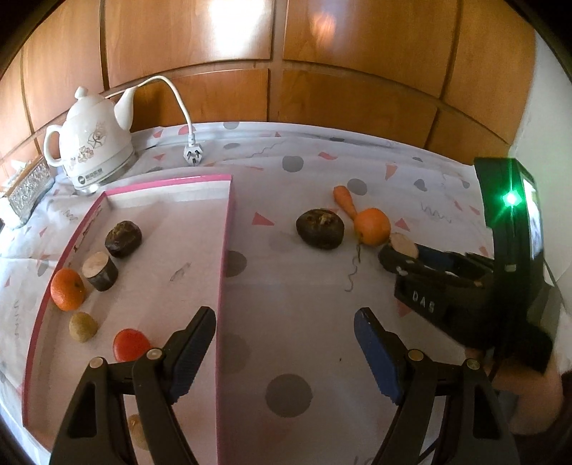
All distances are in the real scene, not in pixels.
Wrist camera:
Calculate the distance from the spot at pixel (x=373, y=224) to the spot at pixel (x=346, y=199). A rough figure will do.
7 cm.

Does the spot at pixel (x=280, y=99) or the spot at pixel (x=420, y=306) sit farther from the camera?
The spot at pixel (x=280, y=99).

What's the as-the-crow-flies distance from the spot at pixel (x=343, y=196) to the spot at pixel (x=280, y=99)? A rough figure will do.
27 cm.

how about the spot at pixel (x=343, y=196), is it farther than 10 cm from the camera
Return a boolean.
True

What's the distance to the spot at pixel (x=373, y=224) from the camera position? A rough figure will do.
21 cm.

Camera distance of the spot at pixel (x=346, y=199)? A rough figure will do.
26 cm.

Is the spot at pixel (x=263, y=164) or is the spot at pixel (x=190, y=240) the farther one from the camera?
The spot at pixel (x=263, y=164).

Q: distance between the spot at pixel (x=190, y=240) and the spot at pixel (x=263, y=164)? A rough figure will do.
16 cm.

